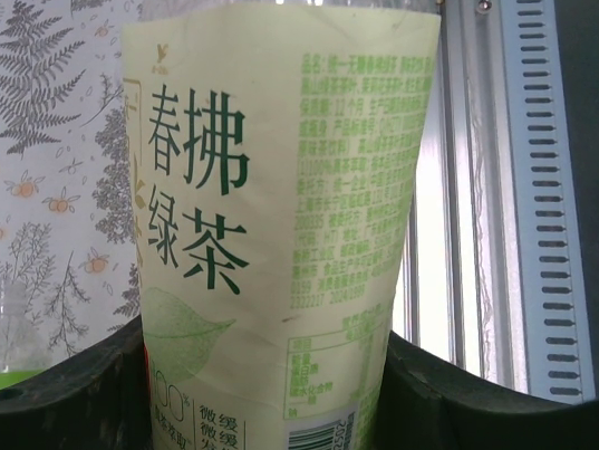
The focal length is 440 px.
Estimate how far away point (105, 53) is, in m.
0.382
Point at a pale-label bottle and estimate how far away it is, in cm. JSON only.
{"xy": [282, 213], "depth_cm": 6.3}
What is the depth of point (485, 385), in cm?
7.9
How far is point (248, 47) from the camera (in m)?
0.056
